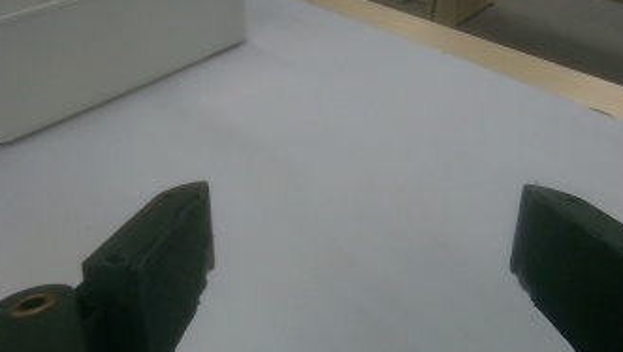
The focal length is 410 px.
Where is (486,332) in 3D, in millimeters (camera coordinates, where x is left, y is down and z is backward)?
(-91, 82, -209)

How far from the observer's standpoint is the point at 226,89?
1.267 feet

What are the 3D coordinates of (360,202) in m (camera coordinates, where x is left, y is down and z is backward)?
(-0.034, 0.018, -0.279)

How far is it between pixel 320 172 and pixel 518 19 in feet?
7.001

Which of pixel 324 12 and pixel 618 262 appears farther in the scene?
pixel 324 12

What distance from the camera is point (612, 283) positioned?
6.7cm

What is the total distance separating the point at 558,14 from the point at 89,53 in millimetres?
2331

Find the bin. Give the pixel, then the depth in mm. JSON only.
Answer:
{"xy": [87, 55], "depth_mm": 341}

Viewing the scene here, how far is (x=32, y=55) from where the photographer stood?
1.030 feet

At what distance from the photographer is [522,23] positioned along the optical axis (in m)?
1.966

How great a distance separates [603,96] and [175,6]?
0.413m

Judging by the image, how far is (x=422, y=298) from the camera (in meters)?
0.225

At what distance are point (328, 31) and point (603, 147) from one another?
11.70 inches

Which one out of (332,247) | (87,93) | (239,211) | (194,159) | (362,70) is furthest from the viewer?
(362,70)

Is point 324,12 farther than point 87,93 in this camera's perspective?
Yes

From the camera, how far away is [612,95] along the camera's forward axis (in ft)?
1.264

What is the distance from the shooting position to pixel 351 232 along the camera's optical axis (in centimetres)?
26.1

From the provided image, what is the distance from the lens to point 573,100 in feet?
1.262
